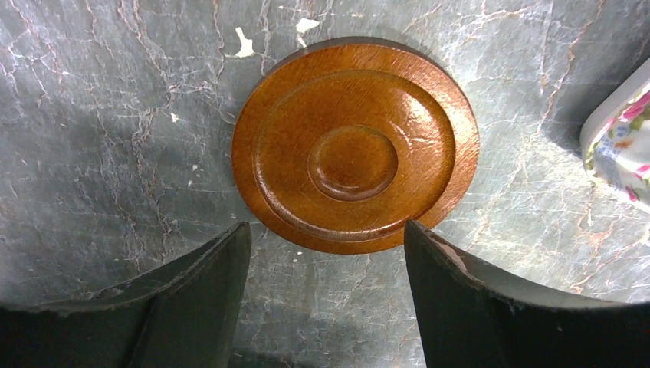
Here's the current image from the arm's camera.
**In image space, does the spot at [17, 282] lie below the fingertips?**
yes

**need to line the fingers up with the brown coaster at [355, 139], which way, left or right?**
right

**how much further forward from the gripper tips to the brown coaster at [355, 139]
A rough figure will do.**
1 in

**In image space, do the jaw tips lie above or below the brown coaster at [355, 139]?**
below

